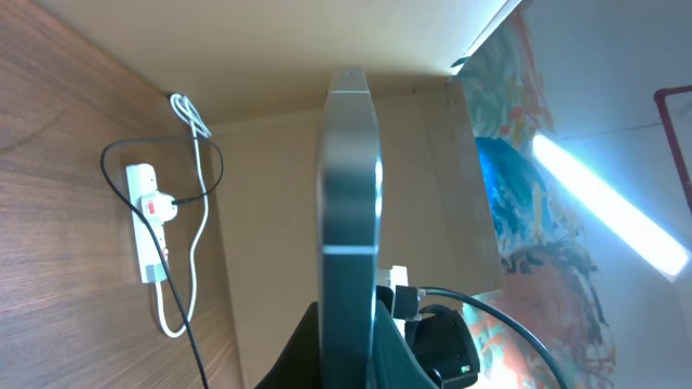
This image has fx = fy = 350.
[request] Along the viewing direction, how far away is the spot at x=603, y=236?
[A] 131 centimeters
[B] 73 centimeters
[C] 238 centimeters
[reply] C
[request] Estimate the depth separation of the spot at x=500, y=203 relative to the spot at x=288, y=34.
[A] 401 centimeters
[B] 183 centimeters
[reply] B
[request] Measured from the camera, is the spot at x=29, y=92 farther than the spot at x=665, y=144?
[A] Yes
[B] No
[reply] B
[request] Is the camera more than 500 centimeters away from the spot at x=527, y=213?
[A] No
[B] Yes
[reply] A
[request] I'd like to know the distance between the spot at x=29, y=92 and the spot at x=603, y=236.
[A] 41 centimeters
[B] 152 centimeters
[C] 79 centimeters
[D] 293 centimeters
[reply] D
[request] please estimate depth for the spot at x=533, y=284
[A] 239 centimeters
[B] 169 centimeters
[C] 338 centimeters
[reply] A
